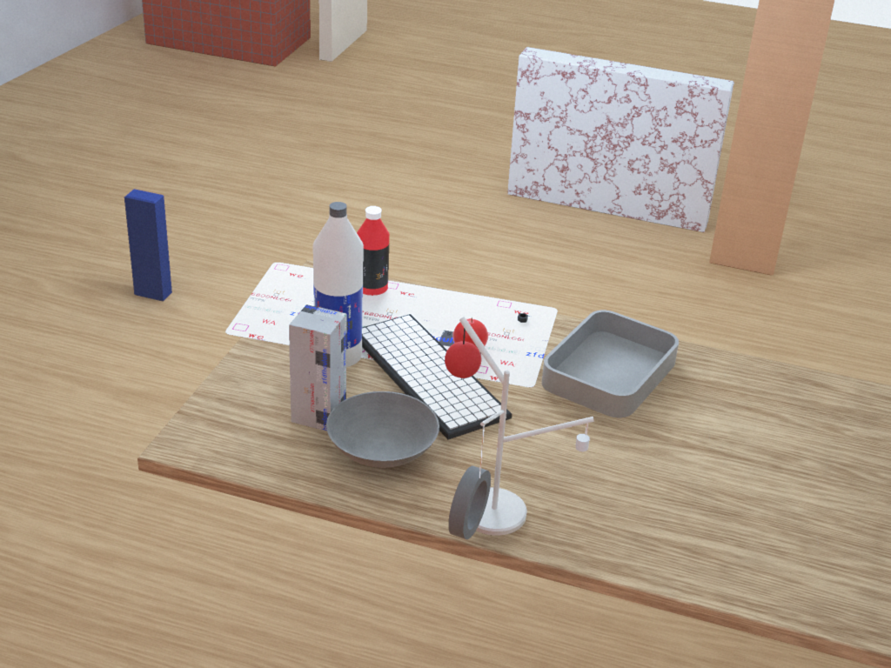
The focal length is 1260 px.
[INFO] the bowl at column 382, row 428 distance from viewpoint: 2.16 m
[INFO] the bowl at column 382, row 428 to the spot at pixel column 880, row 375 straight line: 2.07 m
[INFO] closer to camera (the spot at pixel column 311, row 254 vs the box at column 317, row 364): the box at column 317, row 364
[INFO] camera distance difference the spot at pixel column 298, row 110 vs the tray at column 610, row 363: 2.71 m
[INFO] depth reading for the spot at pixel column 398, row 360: 2.31 m
